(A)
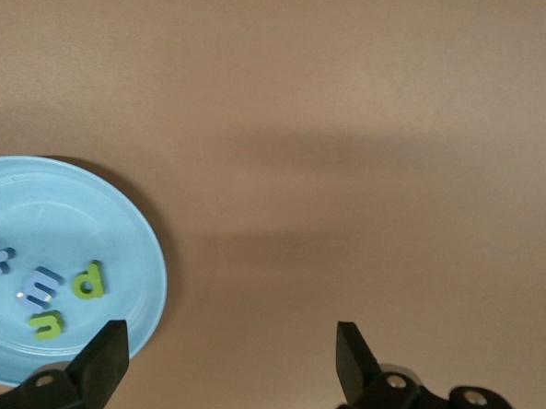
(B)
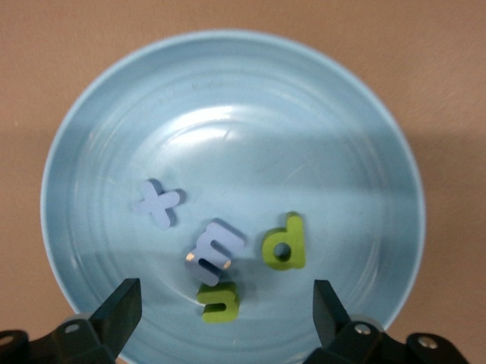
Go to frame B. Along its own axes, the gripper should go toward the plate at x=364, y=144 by 71 mm right and 84 mm up.
